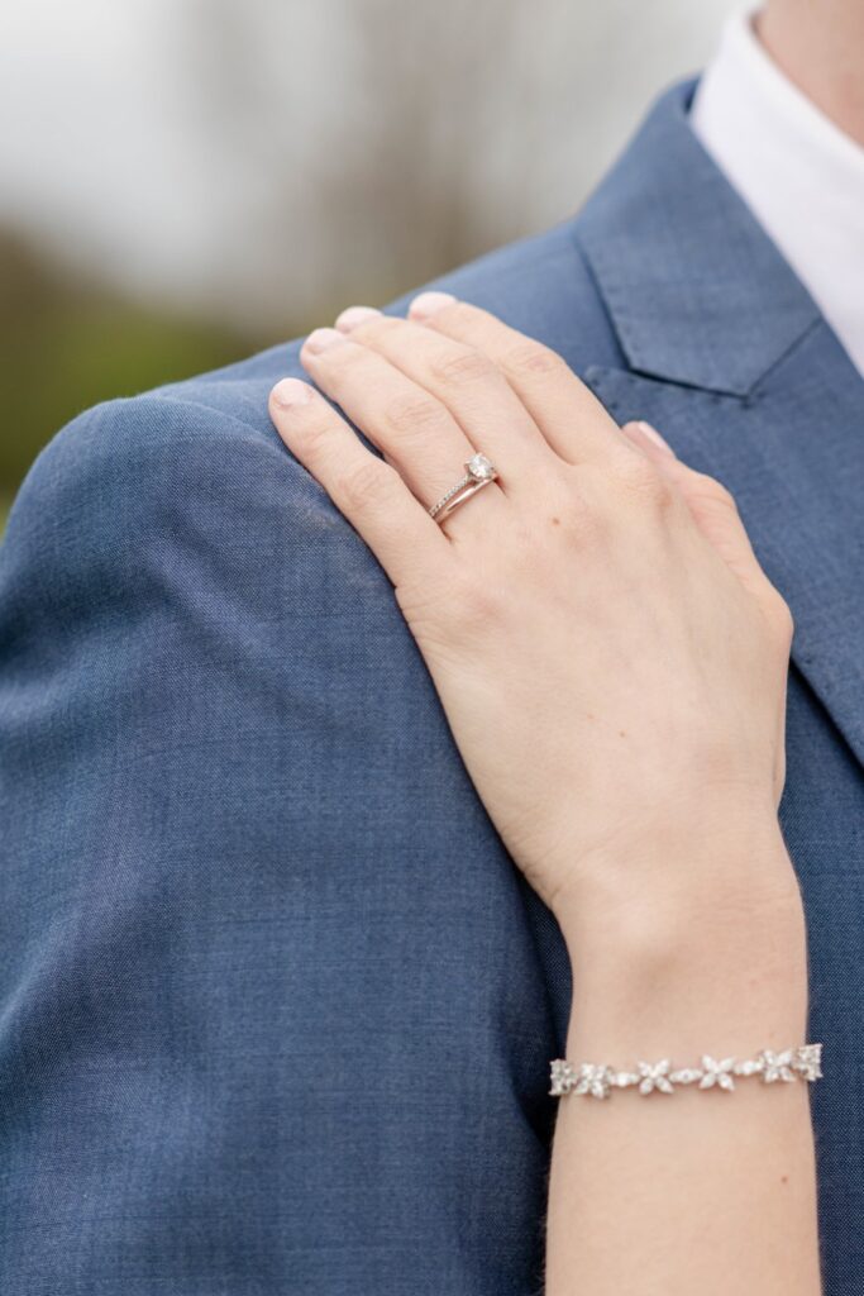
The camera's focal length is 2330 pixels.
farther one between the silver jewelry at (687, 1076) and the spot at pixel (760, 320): spot at pixel (760, 320)
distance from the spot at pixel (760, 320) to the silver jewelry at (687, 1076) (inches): 9
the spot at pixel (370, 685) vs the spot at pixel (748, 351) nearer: spot at pixel (370, 685)
